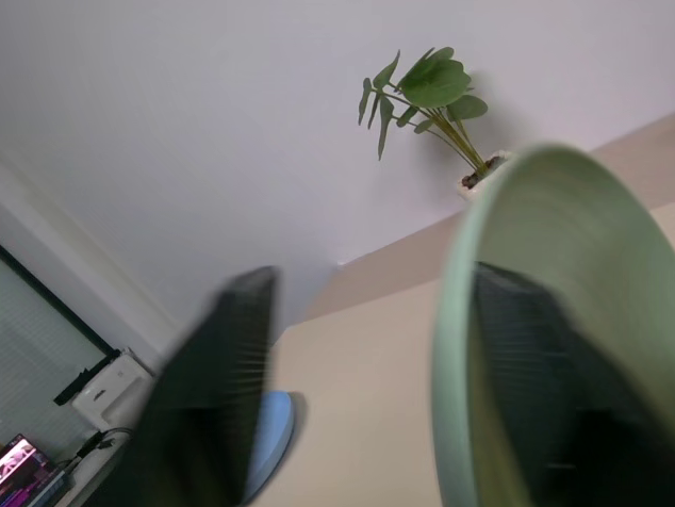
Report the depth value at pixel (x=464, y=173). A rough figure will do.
around 694 millimeters
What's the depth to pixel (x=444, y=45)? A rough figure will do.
around 607 millimeters
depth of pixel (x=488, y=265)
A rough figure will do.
around 94 millimeters
